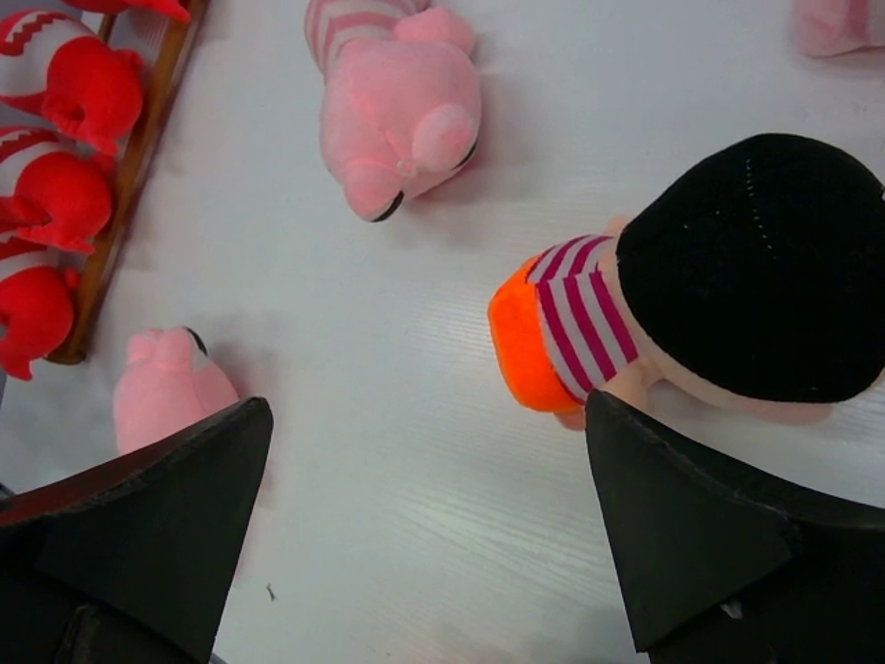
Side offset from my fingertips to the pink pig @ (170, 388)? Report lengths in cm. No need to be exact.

19 cm to the left

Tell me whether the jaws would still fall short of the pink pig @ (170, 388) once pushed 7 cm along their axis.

Yes

